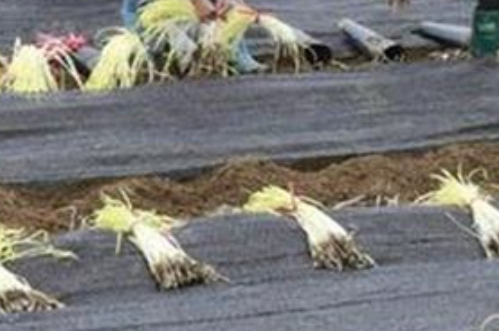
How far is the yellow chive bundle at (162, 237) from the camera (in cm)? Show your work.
Edges: (103, 194), (204, 283)
Physical span ≈ 28.9 cm
Span in the image = √((204 - 103)² + (283 - 194)²) = 135 px
Focal length ≈ 3460 px
Distance from the camera = focal length · physical span / span in the image = 3460 · 28.9 / 135 = 740.7 cm
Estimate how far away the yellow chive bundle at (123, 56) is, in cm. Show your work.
Edges: (90, 72), (153, 72)
Physical span ≈ 18.6 cm
Span in the image = 153 - 90 = 63 px
Distance from the camera = focal length · physical span / span in the image = 3460 · 18.6 / 63 = 1021.5 cm
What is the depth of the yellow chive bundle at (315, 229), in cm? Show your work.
Edges: (259, 189), (362, 268)
Physical span ≈ 28.7 cm
Span in the image = √((362 - 259)² + (268 - 189)²) = 130 px
Distance from the camera = focal length · physical span / span in the image = 3460 · 28.7 / 130 = 763.9 cm
